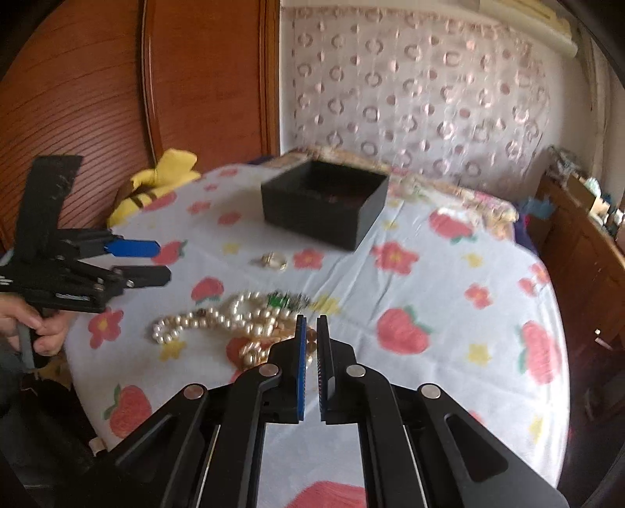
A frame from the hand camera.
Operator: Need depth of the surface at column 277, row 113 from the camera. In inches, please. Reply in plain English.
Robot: The z-distance from the camera to the surface at column 277, row 113 is 78.8 in.
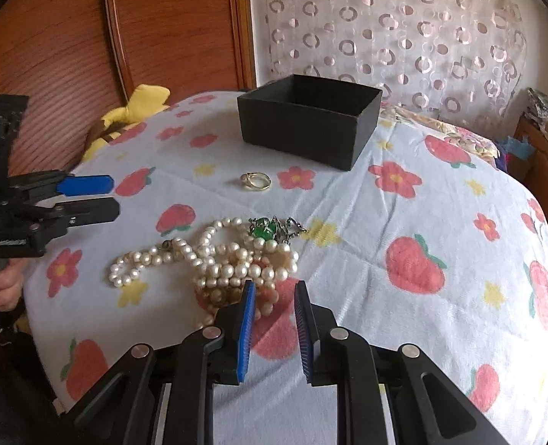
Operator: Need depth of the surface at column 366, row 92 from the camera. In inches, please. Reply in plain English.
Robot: The z-distance from the camera to the surface at column 366, row 92 is 9.6 in.
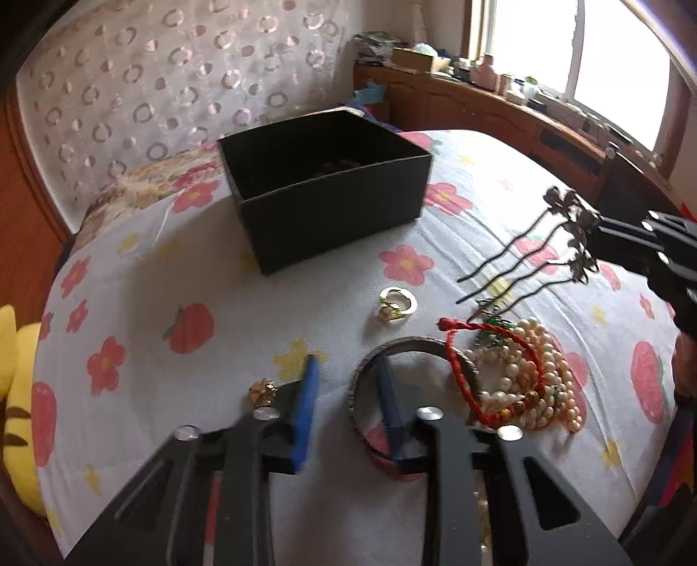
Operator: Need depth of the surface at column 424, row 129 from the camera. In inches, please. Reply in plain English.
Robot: The z-distance from the camera to the surface at column 424, row 129 is 55.3 in.
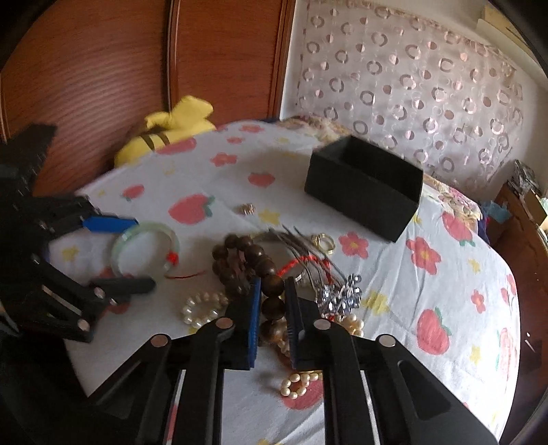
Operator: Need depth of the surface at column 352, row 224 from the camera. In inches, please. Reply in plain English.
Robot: The z-distance from the camera to the surface at column 352, row 224 is 8.8 in.
